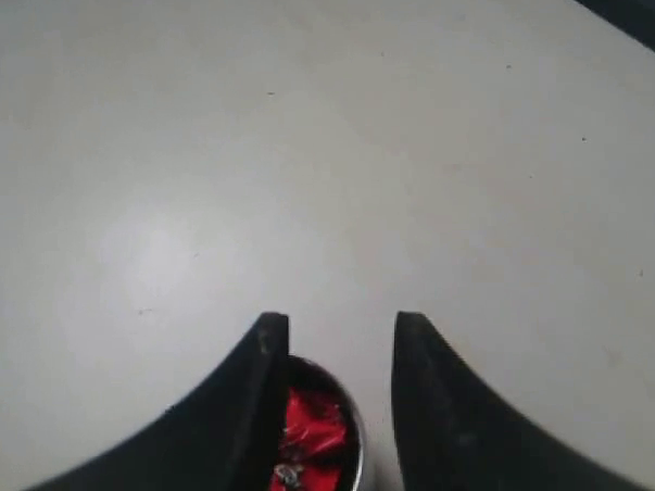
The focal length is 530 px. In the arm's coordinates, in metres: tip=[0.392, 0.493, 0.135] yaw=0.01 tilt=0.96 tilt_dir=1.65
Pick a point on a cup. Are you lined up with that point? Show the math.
Cup: pixel (353, 438)
Where the gripper would land if lowered vertically: (358, 425)
Gap right in the image ~ -0.002 m
Gap up in the image ~ -0.004 m
Image right, in the arm's axes = (cos(yaw), sin(yaw)) = (cos(0.01), sin(0.01)) = (1.000, 0.010)
Image up, in the arm's axes = (-sin(yaw), cos(yaw)) = (-0.010, 1.000)
Move = gap right * image right + gap up * image up = -0.002 * (1.000, 0.010) + (-0.004) * (-0.010, 1.000) = (-0.002, -0.004) m
New position = tip + move = (0.392, 0.493) + (-0.002, -0.004) = (0.390, 0.489) m
Distance to move = sqrt((-0.002)**2 + (-0.004)**2) = 0.004 m
Lined up (within 0.02 m)? 0.004 < 0.02, so yes
